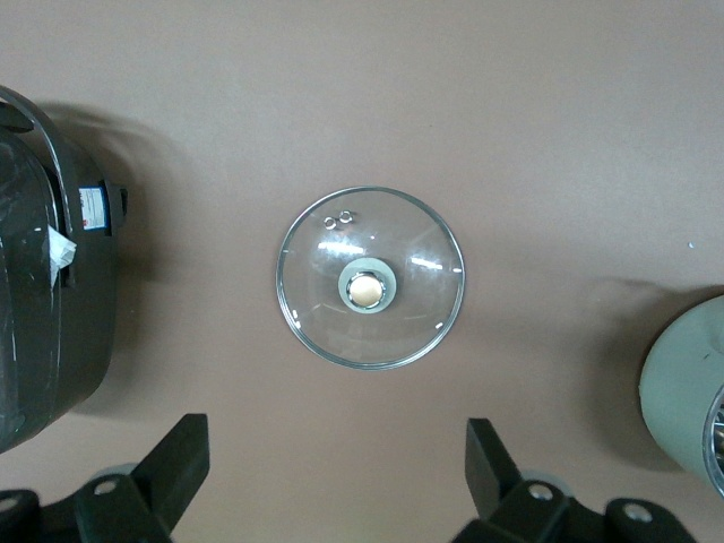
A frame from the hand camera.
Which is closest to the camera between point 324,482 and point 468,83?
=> Weighing point 324,482 against point 468,83 for camera distance, the nearer is point 468,83.
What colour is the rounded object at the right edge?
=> It is pale mint green.
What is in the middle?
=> A round glass lid
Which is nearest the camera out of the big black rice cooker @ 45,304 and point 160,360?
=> Of the big black rice cooker @ 45,304 and point 160,360, the lower depth value goes to the big black rice cooker @ 45,304.
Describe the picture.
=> A clear glass lid lies on a plain beige surface between a black appliance on the left and a pale green rounded object on the right, with two black gripper fingers at the bottom.
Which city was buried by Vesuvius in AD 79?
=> Pompeii was buried by the eruption of Vesuvius in AD 79.
